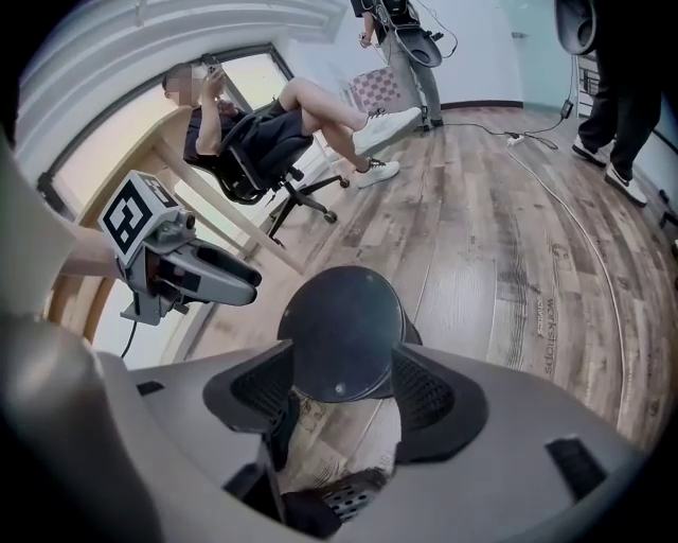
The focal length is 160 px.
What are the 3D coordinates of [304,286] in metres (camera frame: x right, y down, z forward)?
(-0.058, 0.029, 0.262)

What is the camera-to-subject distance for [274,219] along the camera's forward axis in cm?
119.5

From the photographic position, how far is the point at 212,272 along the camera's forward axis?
135mm

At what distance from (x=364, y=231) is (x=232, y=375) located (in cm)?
69.4

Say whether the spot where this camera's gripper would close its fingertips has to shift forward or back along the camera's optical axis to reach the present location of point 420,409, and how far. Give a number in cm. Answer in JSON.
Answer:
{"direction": "back", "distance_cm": 4.9}

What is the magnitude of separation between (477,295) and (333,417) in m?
0.499

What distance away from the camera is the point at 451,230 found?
488mm

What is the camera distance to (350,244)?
68.7 cm

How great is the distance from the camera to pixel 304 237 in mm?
906

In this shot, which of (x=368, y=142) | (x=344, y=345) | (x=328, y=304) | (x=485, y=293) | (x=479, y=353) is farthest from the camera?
(x=368, y=142)

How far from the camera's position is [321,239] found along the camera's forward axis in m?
0.810

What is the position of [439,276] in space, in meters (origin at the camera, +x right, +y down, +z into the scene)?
(0.294, 0.021, 0.428)

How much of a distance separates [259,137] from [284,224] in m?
0.652

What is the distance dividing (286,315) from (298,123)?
2.649ft

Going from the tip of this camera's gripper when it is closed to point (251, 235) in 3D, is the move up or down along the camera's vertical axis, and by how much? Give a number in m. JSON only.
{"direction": "up", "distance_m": 0.175}

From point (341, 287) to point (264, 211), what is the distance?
1.356 metres

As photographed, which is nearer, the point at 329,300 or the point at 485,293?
the point at 329,300

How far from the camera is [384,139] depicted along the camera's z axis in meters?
0.478

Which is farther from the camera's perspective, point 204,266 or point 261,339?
point 261,339

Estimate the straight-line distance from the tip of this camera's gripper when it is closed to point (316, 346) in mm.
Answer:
99

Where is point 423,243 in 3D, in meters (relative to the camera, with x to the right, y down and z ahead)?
(0.292, -0.090, 0.517)

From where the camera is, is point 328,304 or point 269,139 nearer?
point 328,304

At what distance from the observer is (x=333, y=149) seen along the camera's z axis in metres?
0.729

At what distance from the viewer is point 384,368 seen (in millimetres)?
145

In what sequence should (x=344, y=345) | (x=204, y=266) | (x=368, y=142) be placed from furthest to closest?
(x=368, y=142) > (x=344, y=345) > (x=204, y=266)

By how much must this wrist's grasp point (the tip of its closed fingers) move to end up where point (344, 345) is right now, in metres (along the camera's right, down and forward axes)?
(0.013, 0.036, 0.070)

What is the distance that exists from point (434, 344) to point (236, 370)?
1.388 feet
